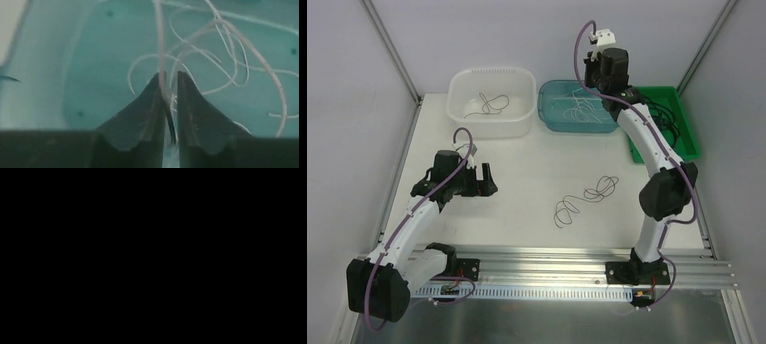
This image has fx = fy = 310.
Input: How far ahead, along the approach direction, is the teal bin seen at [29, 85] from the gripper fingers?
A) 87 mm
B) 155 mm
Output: A
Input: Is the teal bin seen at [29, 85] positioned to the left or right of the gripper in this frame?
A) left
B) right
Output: A
